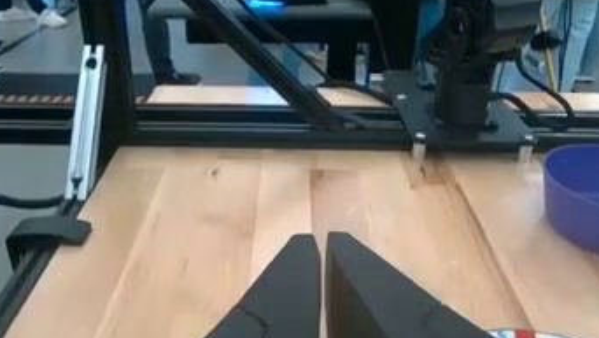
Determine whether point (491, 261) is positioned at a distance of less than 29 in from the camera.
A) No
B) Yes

B) Yes

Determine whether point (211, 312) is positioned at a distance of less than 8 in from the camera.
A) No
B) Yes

A) No

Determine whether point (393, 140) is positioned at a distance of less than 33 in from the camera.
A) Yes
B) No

A) Yes

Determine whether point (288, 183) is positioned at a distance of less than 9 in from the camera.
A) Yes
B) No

B) No

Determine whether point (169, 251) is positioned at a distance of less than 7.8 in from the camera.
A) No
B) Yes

A) No

